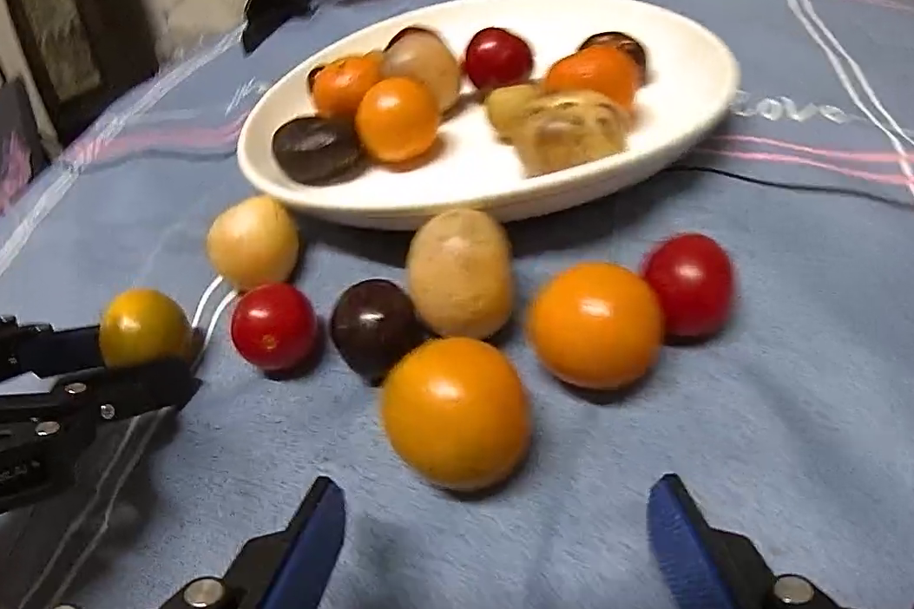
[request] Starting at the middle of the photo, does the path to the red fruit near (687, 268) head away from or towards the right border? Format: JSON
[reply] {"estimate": "towards"}
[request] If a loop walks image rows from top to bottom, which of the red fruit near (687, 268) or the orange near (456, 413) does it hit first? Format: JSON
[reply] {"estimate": "the red fruit"}
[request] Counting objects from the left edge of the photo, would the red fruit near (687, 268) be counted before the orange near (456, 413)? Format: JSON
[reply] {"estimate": "no"}
